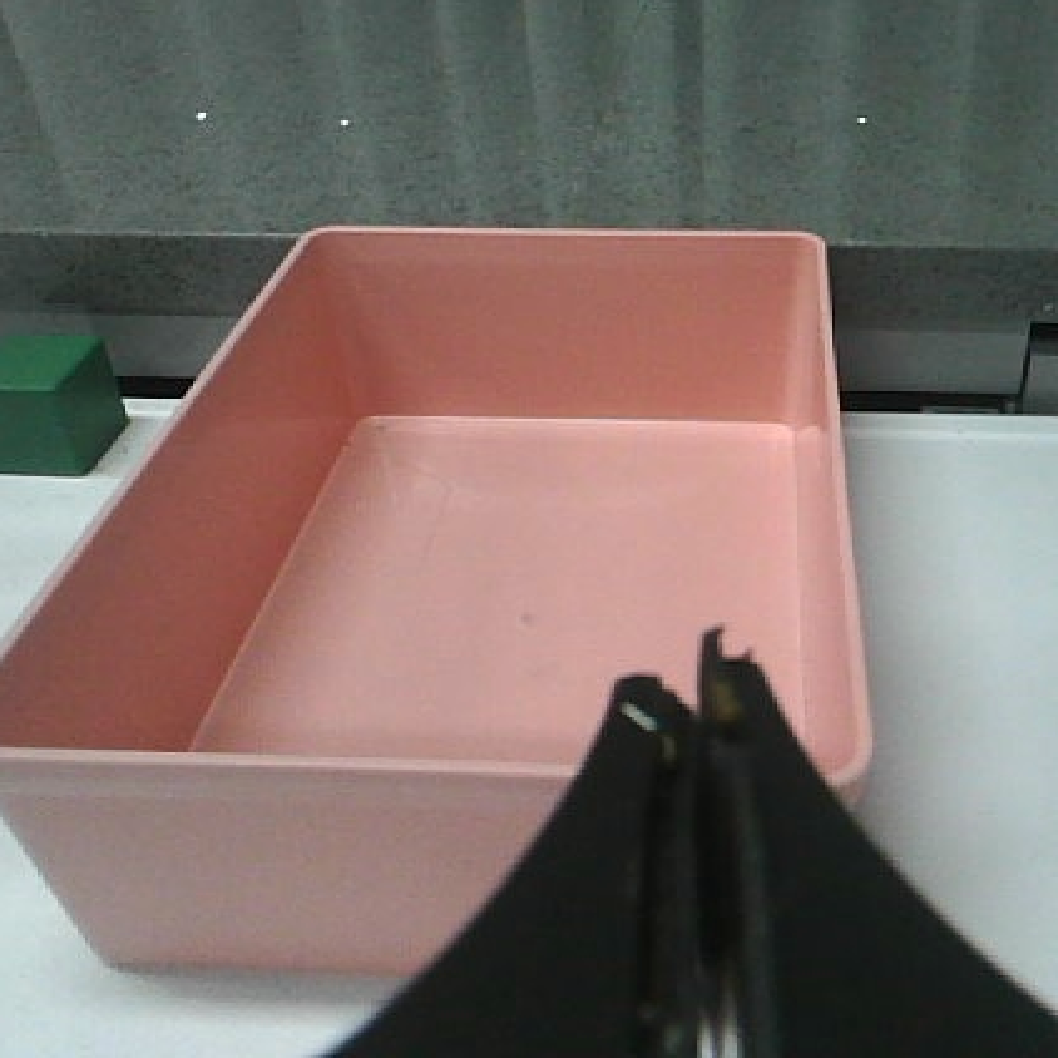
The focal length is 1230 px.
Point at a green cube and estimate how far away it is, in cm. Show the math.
Position in the image: (43, 412)
Opposite edges: (41, 337), (41, 472)
Apparent size = 472 - 337 = 135 px
Physical size ≈ 6.5 cm
Depth = focal length * physical size / apparent size = 1230 * 6.5 / 135 = 59.2 cm
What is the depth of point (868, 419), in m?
0.618
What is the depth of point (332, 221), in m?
0.605
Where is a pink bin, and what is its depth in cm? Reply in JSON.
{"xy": [467, 482], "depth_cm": 57.1}
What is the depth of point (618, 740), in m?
0.098
